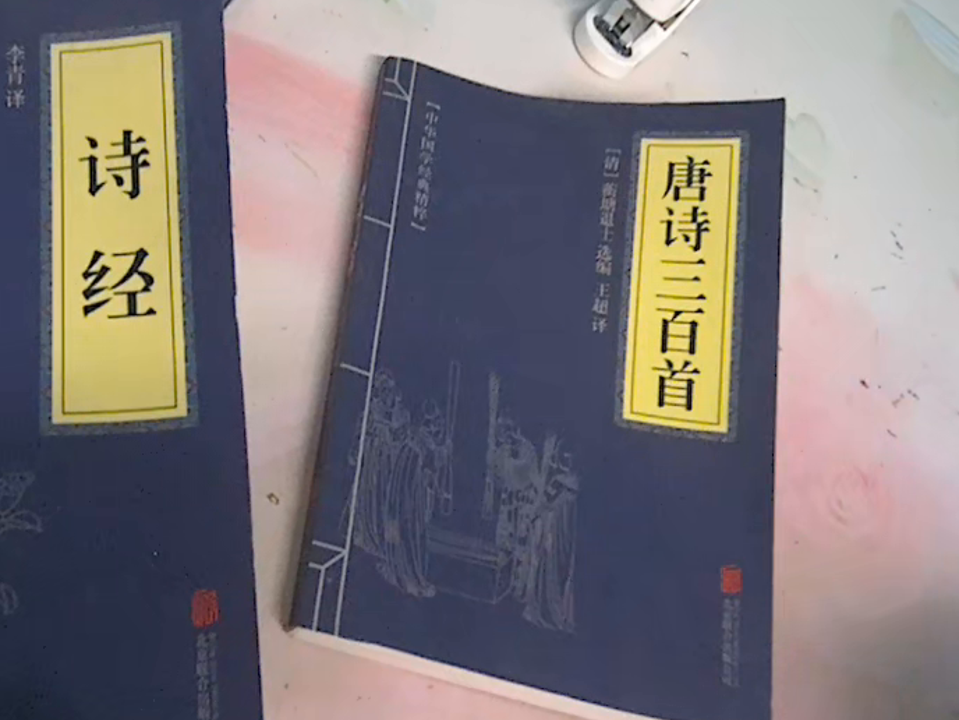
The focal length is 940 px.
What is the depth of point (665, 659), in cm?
24.7
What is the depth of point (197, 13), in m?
0.226
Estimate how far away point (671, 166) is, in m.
0.294
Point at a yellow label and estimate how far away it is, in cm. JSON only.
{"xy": [121, 341], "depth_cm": 21.0}
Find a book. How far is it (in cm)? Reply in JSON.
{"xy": [540, 526], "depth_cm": 25.4}
